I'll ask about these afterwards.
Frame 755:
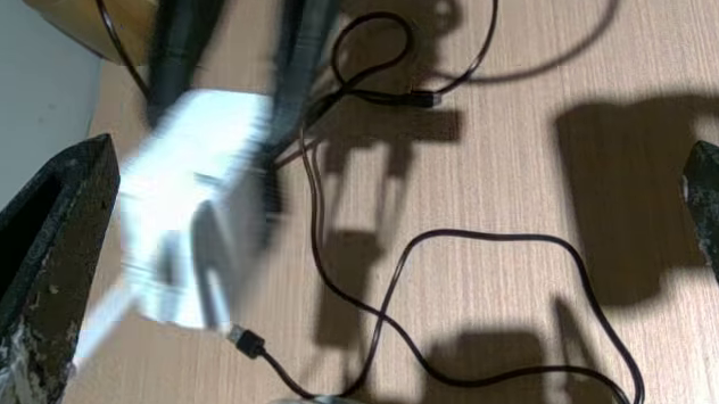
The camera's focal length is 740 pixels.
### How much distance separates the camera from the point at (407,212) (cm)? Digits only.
49.1

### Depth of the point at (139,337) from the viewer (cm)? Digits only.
57.3

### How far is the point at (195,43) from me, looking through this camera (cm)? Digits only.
23.1

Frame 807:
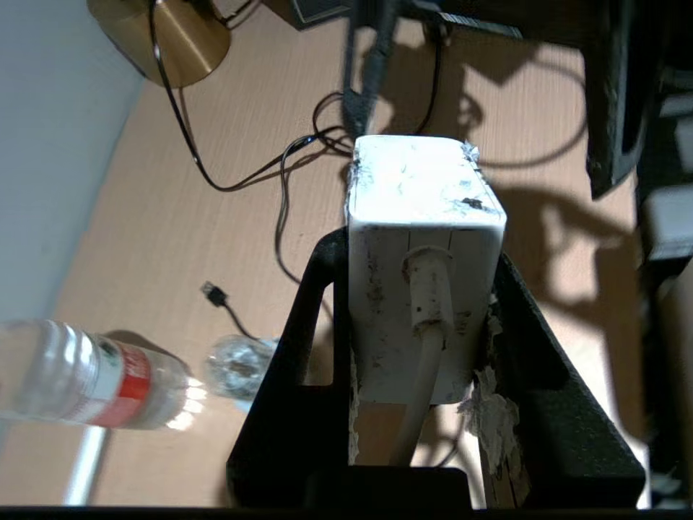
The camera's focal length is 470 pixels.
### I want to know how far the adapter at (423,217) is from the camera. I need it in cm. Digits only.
8.4

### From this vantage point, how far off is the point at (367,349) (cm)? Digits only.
10.1

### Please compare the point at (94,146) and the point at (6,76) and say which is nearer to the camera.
point at (6,76)

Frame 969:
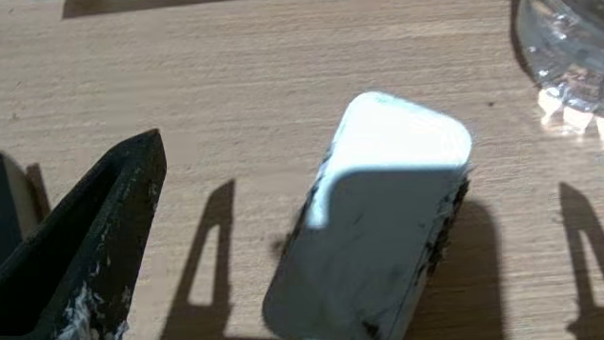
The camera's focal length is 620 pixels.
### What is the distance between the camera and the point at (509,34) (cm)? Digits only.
21.1

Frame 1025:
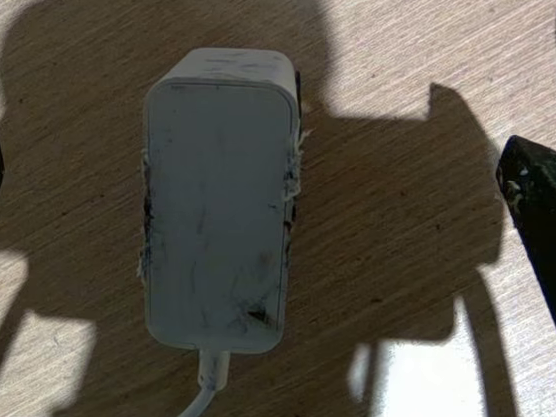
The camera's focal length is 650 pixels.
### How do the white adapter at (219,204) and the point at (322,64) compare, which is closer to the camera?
white adapter at (219,204)

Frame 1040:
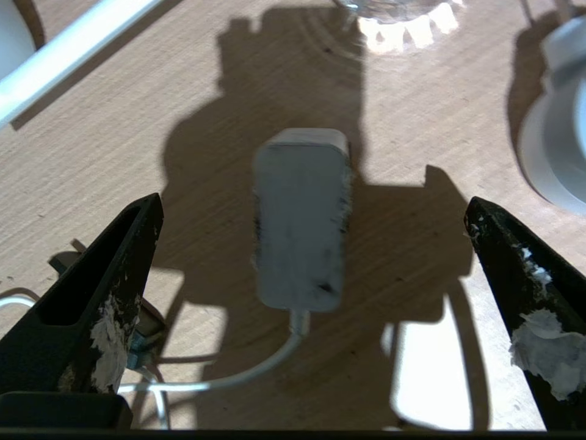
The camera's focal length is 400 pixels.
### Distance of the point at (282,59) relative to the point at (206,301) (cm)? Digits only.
11.2

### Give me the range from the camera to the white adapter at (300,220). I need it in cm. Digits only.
12.0

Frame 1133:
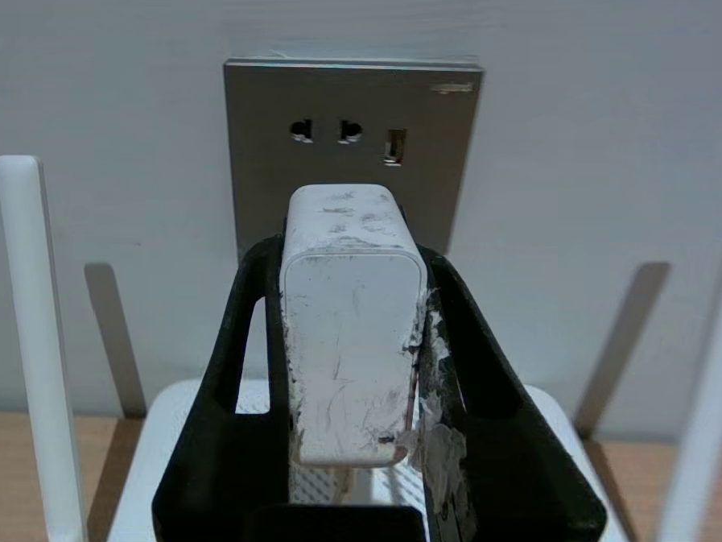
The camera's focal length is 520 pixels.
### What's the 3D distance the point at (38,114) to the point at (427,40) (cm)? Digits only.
18.7

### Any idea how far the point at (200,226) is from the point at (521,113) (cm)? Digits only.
17.0

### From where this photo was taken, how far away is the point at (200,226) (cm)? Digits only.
27.9

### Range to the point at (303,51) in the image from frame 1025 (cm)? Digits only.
16.9

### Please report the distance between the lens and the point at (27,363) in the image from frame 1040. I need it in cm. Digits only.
6.4

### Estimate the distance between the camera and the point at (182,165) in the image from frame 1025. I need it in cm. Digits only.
11.6

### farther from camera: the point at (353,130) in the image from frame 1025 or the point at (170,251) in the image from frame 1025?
point at (353,130) in the image from frame 1025

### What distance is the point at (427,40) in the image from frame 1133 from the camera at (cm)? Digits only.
23.0

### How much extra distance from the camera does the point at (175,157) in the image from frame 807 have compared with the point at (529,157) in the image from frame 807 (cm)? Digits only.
14.4

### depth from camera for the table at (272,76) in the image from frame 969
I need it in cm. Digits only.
20.8

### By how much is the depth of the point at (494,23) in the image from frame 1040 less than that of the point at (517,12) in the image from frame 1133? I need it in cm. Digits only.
6.0

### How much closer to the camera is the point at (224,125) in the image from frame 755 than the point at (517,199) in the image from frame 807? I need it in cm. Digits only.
20.1

